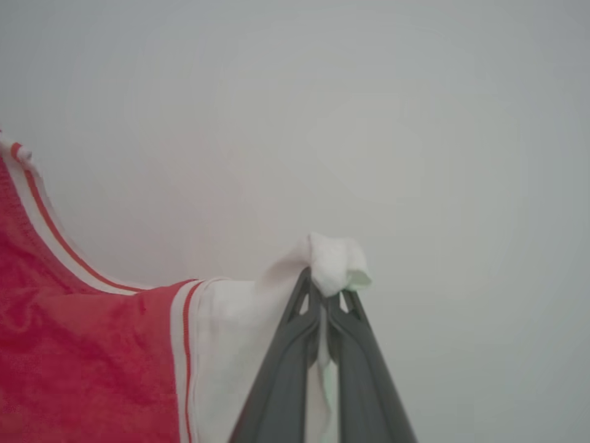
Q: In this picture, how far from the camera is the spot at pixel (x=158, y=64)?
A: Roughly 33.6 cm
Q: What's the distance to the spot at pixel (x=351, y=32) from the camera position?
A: Roughly 30.3 cm
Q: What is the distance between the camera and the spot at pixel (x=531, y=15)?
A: Roughly 26.9 cm
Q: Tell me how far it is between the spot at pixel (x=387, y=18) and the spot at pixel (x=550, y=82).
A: Roughly 17.0 cm
